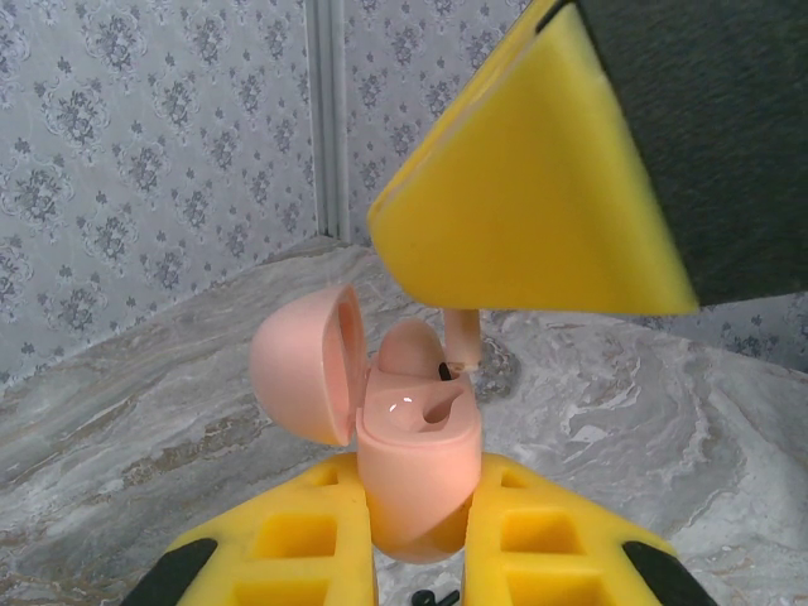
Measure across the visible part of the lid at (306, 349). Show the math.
Physical span ≈ 2.3 cm
Edges: (301, 298), (317, 440)
Span in the image = √((317 − 301)² + (440 − 298)²) = 143 px
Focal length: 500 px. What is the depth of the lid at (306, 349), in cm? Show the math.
Distance from the camera = focal length × physical span ÷ span in the image = 500 × 2.3 ÷ 143 = 8.0 cm
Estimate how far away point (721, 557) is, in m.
0.350
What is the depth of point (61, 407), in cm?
45.7
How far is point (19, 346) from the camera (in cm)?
50.1
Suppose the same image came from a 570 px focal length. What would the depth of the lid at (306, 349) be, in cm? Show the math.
Distance from the camera = focal length × physical span ÷ span in the image = 570 × 2.3 ÷ 143 = 9.2 cm
